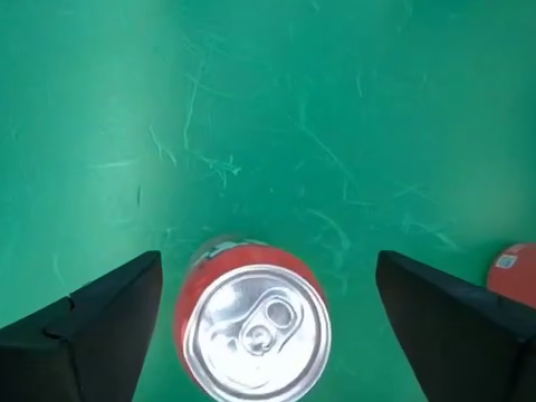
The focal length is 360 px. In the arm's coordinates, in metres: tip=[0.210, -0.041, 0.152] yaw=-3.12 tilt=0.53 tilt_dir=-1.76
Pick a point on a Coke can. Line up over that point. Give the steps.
Coke can: at (251, 318)
Going straight down, the gripper lands at: (251, 267)
Error right in the image ≈ 0.000 m
Error up in the image ≈ -0.020 m
Image right, in the arm's axes = (cos(yaw), sin(yaw)) = (cos(-3.12), sin(-3.12)) = (-1.000, -0.022)
Image up, in the arm's axes = (-sin(yaw), cos(yaw)) = (0.022, -1.000)
Move = error right × image right + error up × image up = 0.000 × (-1.000, -0.022) + (-0.020) × (0.022, -1.000) = (0.000, 0.020) m
New position = tip + move = (0.210, -0.041) + (0.000, 0.020) = (0.210, -0.021) m
Length of the move = √(0.000² + 0.020²) = 0.02000 m
Already lined up (within 0.02 m)? 0.02000 ≥ 0.02, so no
